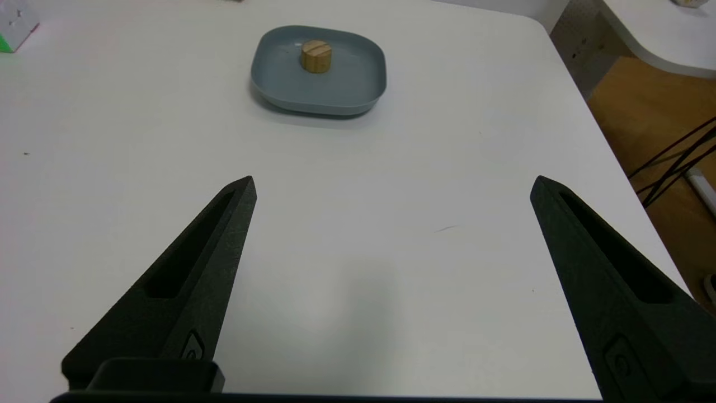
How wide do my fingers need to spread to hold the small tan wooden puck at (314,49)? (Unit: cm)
In reality, the small tan wooden puck at (314,49) is 3.2cm wide.
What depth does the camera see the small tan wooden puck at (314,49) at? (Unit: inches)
From where the picture was taken, the small tan wooden puck at (314,49) is about 15.0in away.
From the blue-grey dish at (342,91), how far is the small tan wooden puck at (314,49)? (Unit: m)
Measured point to point, the blue-grey dish at (342,91) and the small tan wooden puck at (314,49) are 0.054m apart.
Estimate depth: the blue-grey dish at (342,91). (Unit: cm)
In this image, the depth of the blue-grey dish at (342,91) is roughly 38.0cm.
